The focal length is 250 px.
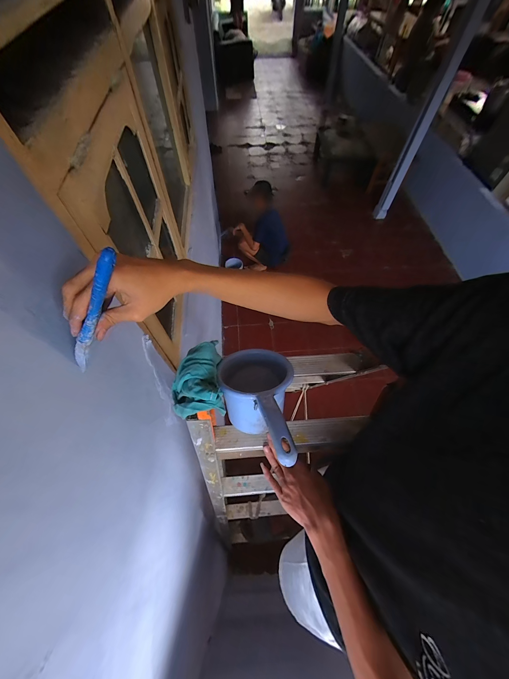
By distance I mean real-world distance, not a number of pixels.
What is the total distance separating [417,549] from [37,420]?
1.225 ft

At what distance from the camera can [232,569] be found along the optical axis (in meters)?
1.430

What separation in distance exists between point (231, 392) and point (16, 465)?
0.872 feet

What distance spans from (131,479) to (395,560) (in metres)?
0.421

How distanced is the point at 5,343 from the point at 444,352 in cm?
41.5

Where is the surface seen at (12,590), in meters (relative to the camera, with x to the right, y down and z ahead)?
(-0.203, 0.211, 0.212)

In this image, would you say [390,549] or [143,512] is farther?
[143,512]

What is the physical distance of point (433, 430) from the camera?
252 mm

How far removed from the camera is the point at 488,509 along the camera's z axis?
176mm

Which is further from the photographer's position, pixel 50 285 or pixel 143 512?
pixel 143 512

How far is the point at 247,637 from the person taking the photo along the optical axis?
0.902 meters

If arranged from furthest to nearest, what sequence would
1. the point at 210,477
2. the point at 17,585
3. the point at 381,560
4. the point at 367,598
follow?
the point at 210,477
the point at 367,598
the point at 381,560
the point at 17,585

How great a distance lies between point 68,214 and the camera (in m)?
0.345

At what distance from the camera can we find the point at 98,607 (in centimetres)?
32.9

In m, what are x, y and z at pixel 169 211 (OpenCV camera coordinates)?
(-0.282, -0.428, 0.842)

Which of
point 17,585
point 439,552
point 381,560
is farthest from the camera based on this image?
point 381,560

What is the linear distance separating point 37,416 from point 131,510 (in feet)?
0.972

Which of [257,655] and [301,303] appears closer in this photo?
[301,303]

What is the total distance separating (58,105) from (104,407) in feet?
1.380

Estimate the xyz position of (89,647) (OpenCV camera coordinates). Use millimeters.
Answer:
(-200, 373, 306)

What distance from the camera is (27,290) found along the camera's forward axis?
9.87 inches

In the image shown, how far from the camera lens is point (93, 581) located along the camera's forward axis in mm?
328

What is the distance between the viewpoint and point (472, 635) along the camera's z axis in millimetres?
164
